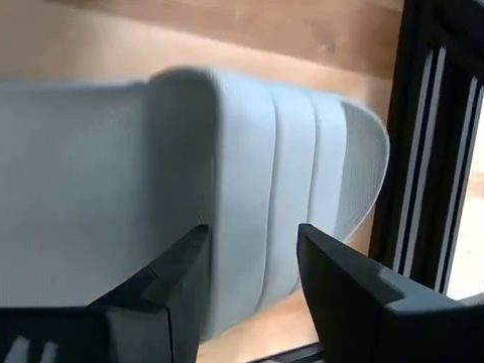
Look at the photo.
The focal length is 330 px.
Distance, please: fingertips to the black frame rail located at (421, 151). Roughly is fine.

roughly 17 cm

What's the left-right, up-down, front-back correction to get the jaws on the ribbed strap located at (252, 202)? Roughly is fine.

left: 0 cm, up: 1 cm, forward: 0 cm

